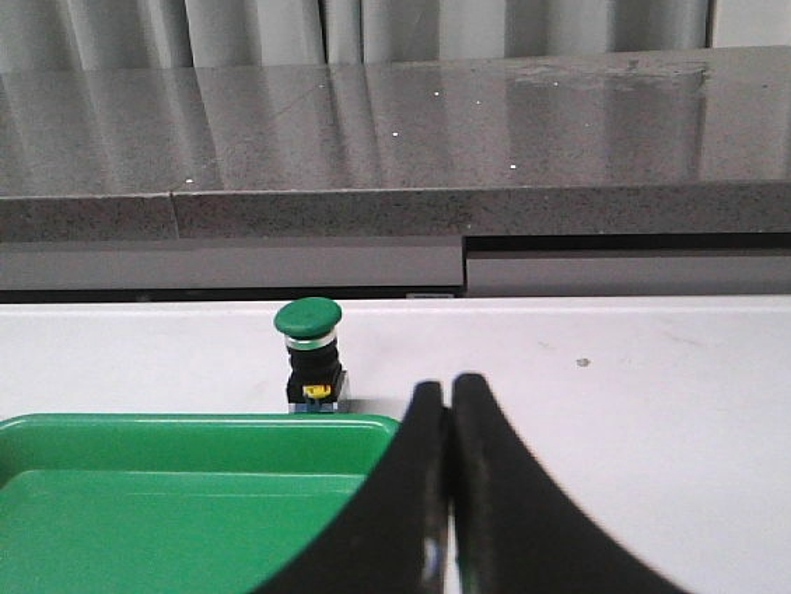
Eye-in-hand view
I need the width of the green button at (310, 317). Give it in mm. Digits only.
37

